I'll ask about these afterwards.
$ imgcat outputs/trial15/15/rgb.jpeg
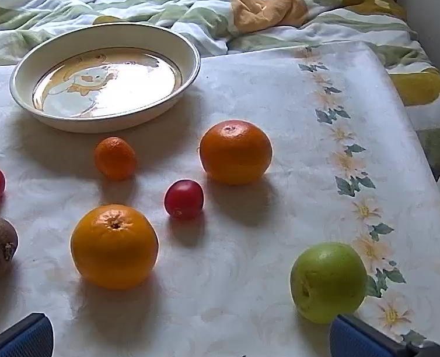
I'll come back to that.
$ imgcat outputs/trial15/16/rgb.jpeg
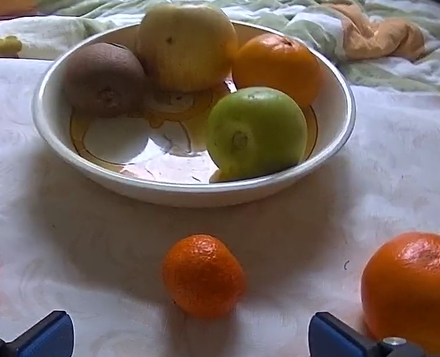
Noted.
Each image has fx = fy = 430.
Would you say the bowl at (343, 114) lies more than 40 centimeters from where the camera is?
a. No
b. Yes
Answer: a. No
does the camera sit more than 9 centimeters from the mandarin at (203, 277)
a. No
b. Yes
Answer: b. Yes
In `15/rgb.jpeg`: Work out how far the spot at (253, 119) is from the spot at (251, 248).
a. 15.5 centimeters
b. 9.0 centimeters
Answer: a. 15.5 centimeters
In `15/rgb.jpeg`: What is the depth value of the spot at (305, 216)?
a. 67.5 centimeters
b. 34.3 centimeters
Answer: b. 34.3 centimeters
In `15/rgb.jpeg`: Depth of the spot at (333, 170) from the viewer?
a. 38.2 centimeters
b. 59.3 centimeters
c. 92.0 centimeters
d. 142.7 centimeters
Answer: a. 38.2 centimeters
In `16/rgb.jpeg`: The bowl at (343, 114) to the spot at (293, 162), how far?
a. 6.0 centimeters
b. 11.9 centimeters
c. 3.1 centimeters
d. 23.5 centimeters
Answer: a. 6.0 centimeters
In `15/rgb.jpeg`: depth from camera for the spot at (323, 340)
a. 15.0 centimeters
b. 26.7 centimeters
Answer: b. 26.7 centimeters
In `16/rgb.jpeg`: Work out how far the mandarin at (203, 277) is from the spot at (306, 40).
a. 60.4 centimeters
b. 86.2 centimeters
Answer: a. 60.4 centimeters
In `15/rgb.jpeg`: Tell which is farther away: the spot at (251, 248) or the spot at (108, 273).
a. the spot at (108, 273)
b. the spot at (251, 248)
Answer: b. the spot at (251, 248)
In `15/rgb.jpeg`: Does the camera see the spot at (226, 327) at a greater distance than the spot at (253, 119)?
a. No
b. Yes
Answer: a. No
